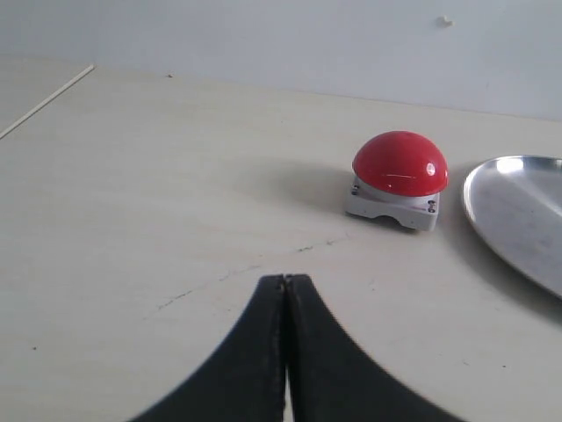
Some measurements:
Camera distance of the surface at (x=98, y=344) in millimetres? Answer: 289 millimetres
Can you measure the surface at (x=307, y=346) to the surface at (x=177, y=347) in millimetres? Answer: 236 millimetres
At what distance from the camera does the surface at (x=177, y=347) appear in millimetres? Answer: 291 millimetres
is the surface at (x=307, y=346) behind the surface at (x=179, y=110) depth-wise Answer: No
